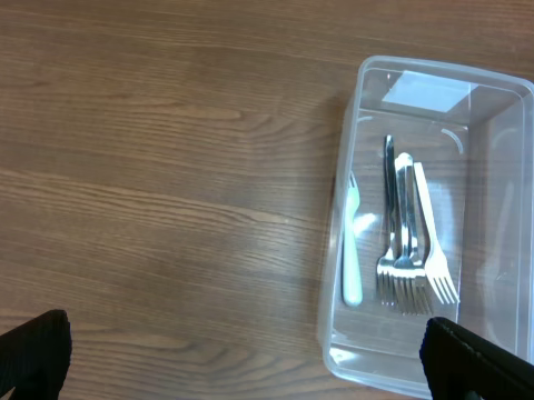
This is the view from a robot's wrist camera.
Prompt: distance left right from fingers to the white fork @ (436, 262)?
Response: Close to 8.6 inches to the right.

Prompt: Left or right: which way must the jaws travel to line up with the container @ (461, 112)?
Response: For the container @ (461, 112), it's right.

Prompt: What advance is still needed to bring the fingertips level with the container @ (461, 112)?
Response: I'd say 14.4 inches.

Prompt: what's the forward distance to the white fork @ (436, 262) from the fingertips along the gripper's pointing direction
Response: Roughly 10.8 inches ahead of the tips.

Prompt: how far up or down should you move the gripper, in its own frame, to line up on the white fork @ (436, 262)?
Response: You'd move 6.9 inches down.

